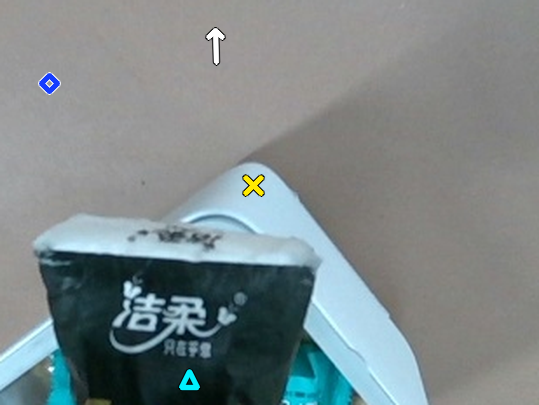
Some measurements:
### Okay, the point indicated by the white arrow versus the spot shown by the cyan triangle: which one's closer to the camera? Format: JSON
{"answer": "spot shown by the cyan triangle"}

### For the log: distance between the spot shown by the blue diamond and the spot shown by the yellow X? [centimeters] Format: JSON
{"answer_cm": 12.9}

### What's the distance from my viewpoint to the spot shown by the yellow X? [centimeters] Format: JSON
{"answer_cm": 29.1}

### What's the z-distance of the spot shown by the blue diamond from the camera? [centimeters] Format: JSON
{"answer_cm": 34.0}

